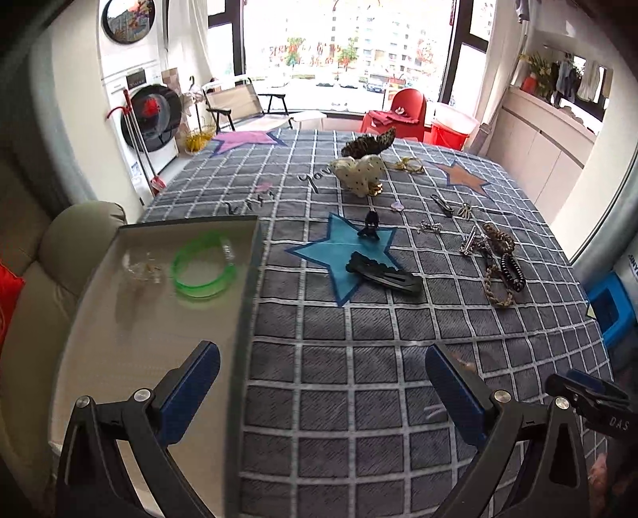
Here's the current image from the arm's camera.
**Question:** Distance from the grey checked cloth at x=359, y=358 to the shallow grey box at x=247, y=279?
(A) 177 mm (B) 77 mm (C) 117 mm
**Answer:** (C)

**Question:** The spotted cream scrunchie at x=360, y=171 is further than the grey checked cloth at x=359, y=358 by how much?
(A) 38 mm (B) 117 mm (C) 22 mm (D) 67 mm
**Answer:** (B)

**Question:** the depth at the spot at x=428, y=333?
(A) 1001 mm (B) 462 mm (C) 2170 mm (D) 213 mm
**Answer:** (D)

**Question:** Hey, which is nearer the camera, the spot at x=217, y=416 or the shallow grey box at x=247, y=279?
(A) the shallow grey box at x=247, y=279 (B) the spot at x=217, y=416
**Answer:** (B)

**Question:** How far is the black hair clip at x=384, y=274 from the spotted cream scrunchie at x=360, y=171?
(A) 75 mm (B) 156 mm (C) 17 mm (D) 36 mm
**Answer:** (B)

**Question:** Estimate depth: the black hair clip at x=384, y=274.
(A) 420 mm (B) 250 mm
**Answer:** (B)

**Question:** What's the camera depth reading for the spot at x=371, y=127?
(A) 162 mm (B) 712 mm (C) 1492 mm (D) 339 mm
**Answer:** (C)

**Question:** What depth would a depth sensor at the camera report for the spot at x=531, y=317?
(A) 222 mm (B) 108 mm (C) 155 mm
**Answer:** (A)

